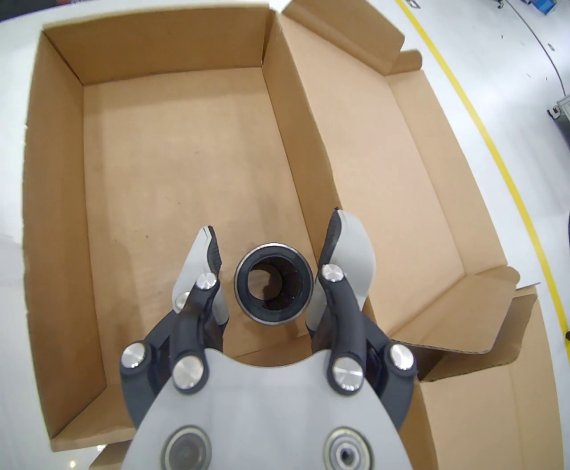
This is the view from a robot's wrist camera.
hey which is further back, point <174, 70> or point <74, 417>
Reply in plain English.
Point <174, 70>, it's more distant.
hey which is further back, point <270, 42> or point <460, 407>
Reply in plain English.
Point <270, 42>, it's more distant.
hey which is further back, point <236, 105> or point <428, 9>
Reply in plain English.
Point <428, 9>, it's more distant.
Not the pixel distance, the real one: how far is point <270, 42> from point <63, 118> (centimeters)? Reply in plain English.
I get 21.6cm.
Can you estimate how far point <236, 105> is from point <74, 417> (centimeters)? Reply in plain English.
~30.0cm
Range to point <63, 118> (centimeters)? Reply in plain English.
It's roughly 17.9cm from the lens.
